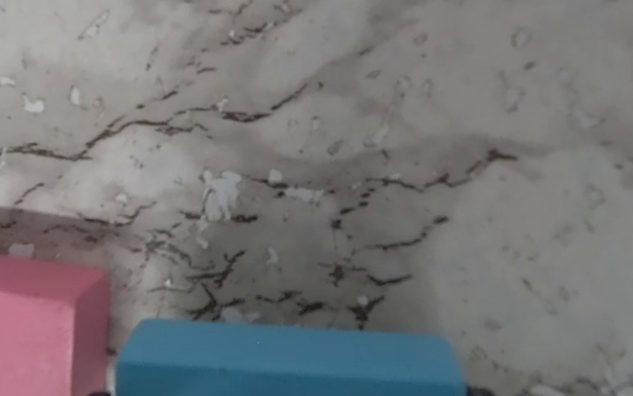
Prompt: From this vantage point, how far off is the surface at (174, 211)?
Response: 11.3 centimetres

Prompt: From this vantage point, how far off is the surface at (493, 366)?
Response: 11.6 centimetres

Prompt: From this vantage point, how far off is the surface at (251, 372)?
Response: 9.1 centimetres

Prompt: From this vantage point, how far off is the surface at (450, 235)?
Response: 11.1 centimetres

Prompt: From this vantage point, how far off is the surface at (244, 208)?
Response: 11.2 centimetres

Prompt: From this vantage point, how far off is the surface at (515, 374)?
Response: 11.6 centimetres

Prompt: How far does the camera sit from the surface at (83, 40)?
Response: 10.6 centimetres

